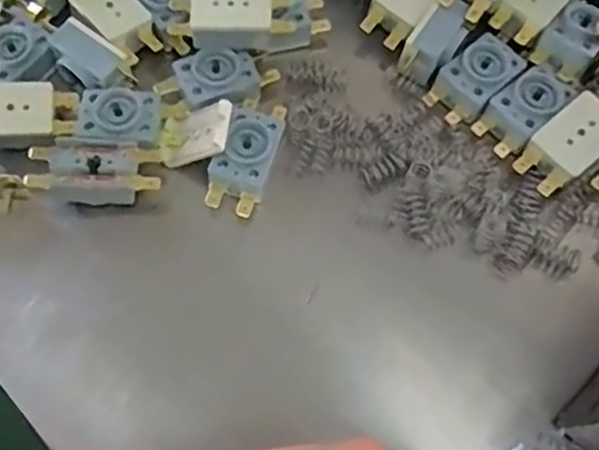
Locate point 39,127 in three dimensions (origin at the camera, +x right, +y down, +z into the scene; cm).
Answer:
(-11.9, -4.4, 30.0)

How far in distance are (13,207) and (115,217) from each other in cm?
4.7

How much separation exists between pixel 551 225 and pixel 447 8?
11.4cm

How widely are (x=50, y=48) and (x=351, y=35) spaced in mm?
156

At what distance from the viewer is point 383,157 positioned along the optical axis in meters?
0.32

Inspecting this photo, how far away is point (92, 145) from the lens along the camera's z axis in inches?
11.80

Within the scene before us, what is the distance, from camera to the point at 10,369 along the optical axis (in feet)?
0.93

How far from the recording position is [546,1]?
338mm

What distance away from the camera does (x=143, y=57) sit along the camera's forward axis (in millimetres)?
341

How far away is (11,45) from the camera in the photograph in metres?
0.32

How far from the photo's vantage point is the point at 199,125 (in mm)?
312

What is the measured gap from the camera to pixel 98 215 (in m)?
0.31

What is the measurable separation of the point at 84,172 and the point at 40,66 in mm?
71

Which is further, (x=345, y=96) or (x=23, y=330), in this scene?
(x=345, y=96)

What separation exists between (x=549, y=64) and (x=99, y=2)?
0.725 ft

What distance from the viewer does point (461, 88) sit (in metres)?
0.32

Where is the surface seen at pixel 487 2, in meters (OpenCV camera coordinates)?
(0.089, -0.106, 0.325)

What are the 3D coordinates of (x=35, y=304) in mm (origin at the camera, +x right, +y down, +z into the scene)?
(-118, 36, 293)

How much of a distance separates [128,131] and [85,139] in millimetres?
20

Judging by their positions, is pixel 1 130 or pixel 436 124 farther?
pixel 436 124
